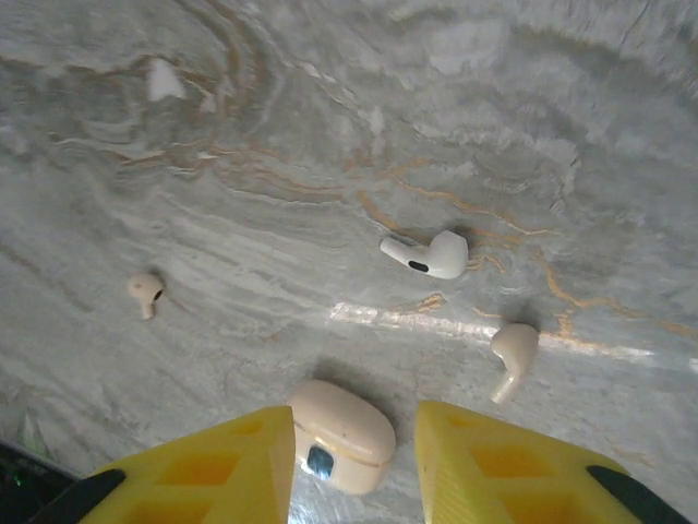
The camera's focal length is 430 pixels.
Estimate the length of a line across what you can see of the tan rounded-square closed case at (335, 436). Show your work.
True span ≈ 4.1 cm
Edges: (314, 474), (359, 397)
Span in pixels = √((359 - 314)² + (474 - 397)²) = 89 px
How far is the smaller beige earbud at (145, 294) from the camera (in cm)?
22.2
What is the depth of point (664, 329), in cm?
13.2
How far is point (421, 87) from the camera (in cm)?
14.2
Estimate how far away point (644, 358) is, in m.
0.137
